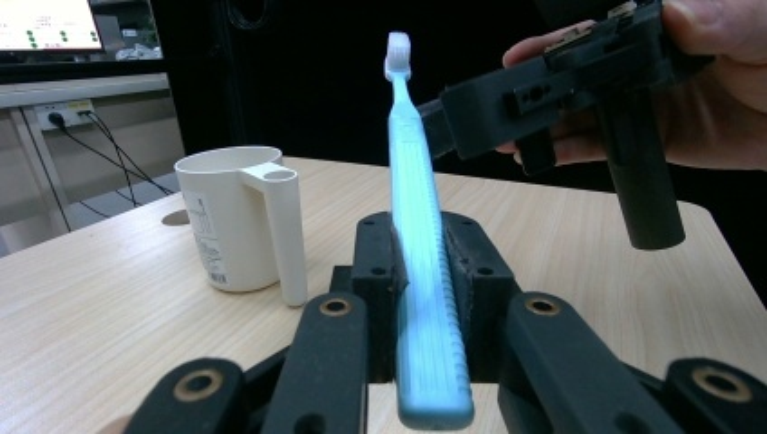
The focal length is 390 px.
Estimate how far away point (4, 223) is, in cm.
126.5
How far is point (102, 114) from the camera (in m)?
1.397
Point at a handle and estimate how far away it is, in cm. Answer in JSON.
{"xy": [266, 176], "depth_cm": 24.8}
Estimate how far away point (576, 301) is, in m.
0.277
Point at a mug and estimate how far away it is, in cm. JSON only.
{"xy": [237, 185], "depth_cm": 26.2}
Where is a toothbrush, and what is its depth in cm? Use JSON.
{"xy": [435, 405], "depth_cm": 6.7}
